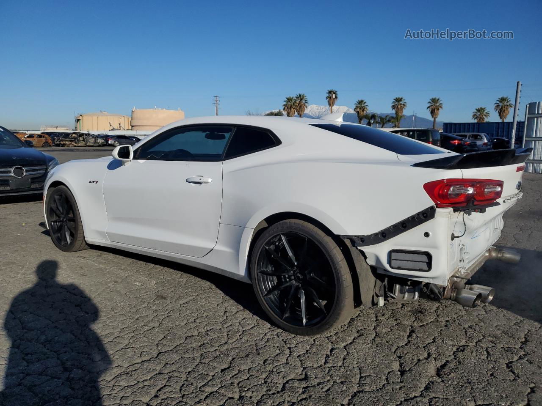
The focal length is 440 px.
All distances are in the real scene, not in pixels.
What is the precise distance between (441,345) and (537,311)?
3.59ft

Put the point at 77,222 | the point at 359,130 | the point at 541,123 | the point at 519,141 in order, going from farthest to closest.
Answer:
the point at 519,141 → the point at 541,123 → the point at 77,222 → the point at 359,130

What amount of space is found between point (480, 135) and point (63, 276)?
29967 mm

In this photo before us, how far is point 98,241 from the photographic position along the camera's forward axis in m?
4.54

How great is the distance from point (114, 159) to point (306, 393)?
308 centimetres

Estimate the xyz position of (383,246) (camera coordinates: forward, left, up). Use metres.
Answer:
(2.66, -0.68, -0.26)

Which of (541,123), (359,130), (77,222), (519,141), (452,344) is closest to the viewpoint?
(452,344)

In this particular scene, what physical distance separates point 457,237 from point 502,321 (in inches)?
44.6

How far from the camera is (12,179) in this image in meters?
7.95

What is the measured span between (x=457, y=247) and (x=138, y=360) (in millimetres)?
2077

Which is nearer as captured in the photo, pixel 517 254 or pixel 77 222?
pixel 517 254

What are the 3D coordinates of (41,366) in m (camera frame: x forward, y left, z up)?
(2.66, 1.39, -0.99)

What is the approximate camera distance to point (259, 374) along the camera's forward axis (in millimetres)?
2598

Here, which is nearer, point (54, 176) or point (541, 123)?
point (54, 176)

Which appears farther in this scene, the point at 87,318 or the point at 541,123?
the point at 541,123

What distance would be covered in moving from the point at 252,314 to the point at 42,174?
6668 mm

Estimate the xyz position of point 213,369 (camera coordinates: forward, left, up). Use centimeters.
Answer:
(265, 35, -100)

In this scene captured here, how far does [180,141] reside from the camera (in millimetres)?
3984

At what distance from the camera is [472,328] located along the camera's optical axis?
3.18 metres

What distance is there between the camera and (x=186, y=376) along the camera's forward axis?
2.58m

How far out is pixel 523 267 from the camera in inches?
180

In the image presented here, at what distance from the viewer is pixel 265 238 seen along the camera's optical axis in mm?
3094

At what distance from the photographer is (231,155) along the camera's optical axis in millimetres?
3480
